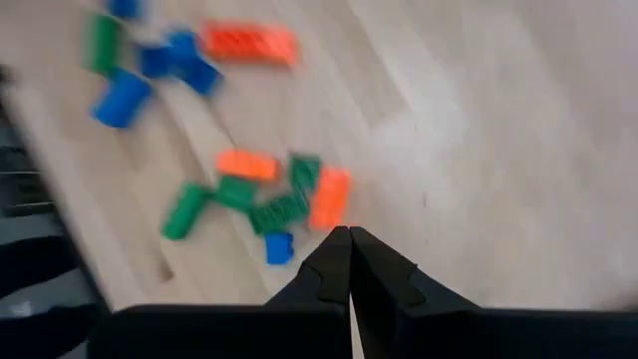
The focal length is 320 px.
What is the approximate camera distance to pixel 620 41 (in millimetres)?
320

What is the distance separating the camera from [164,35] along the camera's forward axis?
38.0 cm

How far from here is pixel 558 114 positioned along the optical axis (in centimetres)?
32.7

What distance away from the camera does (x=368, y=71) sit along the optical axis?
0.35 m

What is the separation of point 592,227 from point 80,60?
604 millimetres

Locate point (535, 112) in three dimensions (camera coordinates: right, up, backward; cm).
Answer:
(22.0, 7.1, -32.9)

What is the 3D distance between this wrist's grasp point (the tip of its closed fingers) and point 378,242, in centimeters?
1.9

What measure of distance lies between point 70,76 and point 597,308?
25.26 inches

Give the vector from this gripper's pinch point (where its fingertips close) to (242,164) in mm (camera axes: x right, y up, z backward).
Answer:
(-92, 37, -229)

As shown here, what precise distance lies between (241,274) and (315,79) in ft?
0.77

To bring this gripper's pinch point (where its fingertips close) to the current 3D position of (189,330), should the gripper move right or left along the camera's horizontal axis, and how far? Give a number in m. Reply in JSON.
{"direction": "left", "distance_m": 0.025}

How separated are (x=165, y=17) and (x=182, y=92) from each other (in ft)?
0.30

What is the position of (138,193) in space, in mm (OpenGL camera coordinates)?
(-217, -14, -382)

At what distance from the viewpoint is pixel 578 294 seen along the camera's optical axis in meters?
0.32

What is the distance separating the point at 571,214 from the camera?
0.32 m

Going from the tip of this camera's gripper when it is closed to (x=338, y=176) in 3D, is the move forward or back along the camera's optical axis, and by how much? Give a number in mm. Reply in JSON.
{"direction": "forward", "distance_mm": 228}

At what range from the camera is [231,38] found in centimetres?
35.0

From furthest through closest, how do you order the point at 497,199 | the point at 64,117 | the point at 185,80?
the point at 64,117 > the point at 185,80 > the point at 497,199

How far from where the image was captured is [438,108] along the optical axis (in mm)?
341

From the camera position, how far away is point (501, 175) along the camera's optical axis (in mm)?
332

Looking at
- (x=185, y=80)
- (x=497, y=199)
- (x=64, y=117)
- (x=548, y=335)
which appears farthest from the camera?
(x=64, y=117)

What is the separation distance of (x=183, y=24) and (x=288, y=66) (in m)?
0.14

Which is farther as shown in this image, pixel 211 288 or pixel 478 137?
pixel 211 288

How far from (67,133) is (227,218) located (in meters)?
0.23

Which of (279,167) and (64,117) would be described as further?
(64,117)

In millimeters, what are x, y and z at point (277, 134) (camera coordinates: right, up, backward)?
(-48, 53, -362)

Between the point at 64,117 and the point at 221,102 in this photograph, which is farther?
the point at 64,117
